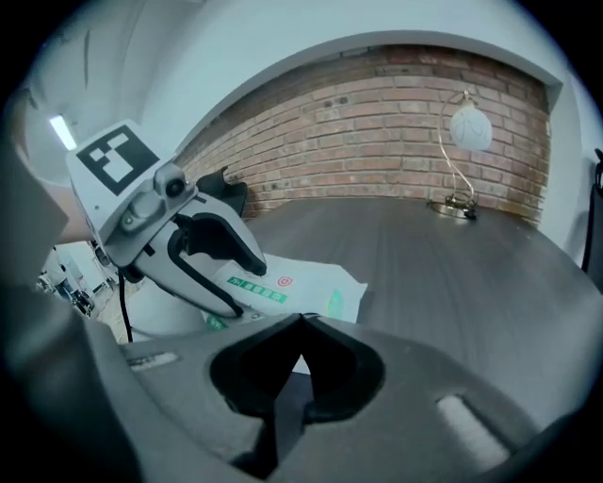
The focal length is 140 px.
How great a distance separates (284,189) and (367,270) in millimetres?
739

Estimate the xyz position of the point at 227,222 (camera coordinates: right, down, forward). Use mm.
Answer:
(-81, -21, 142)

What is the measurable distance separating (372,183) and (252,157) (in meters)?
0.741

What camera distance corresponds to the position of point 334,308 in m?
0.126

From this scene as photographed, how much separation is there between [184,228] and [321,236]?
0.277 m

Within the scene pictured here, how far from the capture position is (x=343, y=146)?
0.563 meters

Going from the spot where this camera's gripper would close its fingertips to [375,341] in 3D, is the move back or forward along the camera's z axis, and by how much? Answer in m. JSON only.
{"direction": "back", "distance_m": 0.046}

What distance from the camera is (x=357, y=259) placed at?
23.9 centimetres

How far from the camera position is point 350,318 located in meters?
0.125

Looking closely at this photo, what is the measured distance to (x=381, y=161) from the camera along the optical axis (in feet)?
1.706

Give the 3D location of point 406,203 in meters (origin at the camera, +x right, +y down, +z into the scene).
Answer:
(0.409, -0.152, 0.478)

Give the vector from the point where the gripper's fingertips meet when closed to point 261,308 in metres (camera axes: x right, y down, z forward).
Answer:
(-0.033, 0.011, 0.019)

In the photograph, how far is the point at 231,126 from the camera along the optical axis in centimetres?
76.1

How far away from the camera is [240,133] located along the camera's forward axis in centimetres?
75.8

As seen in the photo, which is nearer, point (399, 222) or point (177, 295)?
point (177, 295)

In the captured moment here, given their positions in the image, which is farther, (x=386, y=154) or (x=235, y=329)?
(x=386, y=154)

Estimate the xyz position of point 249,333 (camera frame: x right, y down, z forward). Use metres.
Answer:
(-0.031, 0.052, 0.070)

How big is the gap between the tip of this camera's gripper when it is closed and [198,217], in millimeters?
123

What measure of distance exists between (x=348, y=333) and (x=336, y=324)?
0.052ft

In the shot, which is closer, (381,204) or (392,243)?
(392,243)

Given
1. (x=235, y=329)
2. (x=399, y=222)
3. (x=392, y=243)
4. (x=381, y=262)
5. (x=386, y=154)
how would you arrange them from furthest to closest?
1. (x=386, y=154)
2. (x=399, y=222)
3. (x=392, y=243)
4. (x=381, y=262)
5. (x=235, y=329)

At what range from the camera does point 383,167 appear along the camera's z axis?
20.71 inches

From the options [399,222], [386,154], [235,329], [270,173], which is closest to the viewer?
[235,329]

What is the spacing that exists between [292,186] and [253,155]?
1.126 ft

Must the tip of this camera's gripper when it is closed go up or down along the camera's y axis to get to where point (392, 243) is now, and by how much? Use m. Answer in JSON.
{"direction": "up", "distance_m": 0.049}

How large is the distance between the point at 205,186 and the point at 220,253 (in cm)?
102.4

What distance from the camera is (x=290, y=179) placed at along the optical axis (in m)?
0.768
